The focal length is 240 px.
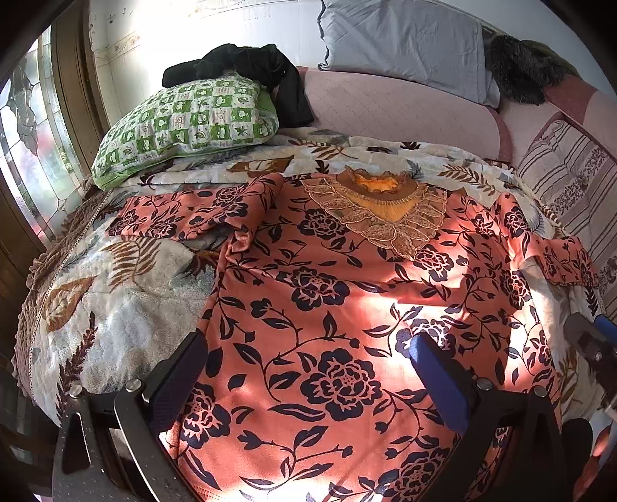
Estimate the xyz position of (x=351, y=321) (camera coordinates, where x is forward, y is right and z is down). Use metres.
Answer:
(0.247, 0.047, 0.060)

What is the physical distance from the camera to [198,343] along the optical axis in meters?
0.098

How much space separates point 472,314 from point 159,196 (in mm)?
580

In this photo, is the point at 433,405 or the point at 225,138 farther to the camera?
the point at 225,138

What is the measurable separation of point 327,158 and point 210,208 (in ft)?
0.940

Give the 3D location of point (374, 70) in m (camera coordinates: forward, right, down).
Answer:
(0.506, 0.199, -0.578)

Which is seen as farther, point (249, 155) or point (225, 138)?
point (249, 155)

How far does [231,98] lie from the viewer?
1.337 feet

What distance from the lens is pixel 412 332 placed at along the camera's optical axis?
23.4cm

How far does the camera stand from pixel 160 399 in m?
0.061

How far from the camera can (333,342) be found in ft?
0.750

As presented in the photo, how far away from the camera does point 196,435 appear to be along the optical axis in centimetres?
16.4

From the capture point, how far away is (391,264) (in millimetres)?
292

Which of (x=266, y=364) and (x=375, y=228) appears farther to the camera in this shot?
(x=375, y=228)

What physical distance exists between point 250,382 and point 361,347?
0.116 metres

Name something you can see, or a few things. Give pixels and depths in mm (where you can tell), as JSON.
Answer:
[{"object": "lace-trimmed orange collar", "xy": [385, 216]}, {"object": "leaf-patterned quilt", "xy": [116, 309], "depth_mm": 233}]

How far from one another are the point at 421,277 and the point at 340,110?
19.11 inches

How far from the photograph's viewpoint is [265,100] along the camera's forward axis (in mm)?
516
